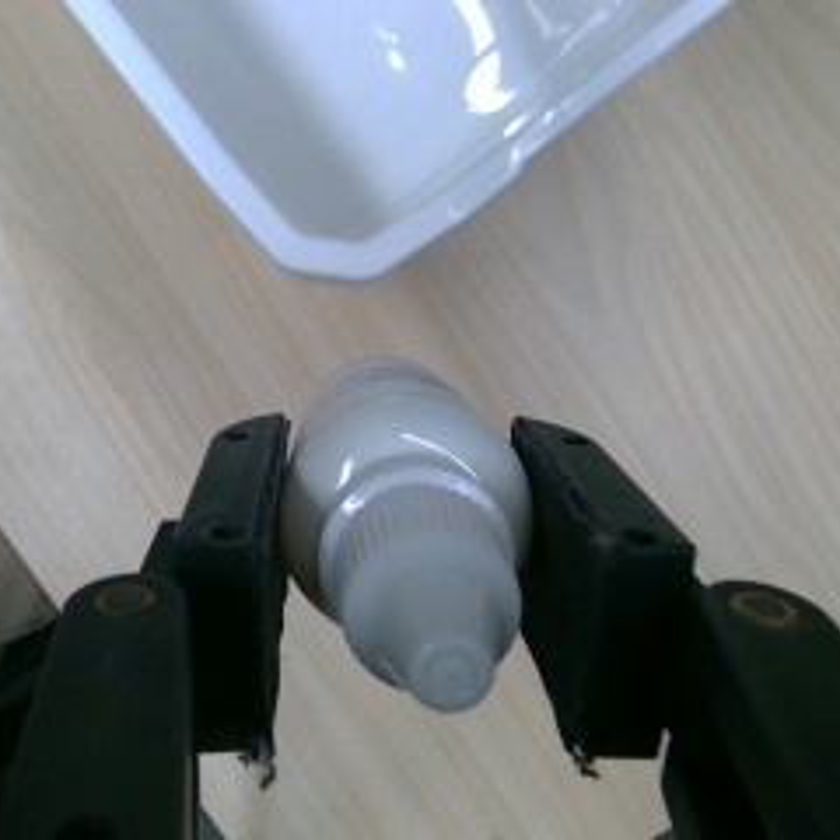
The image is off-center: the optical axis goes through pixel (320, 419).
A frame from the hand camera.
Using a camera-centered coordinate system with x right, y down, z forward, where is the white bottle, in centimeters?

[0.9, 0.9, 7.9]

Please provide the camera-relative position of the white lid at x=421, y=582 as an (x, y, z) triple in centimeters, using the convention x right, y down, z forward.

[1.0, 1.6, 7.2]

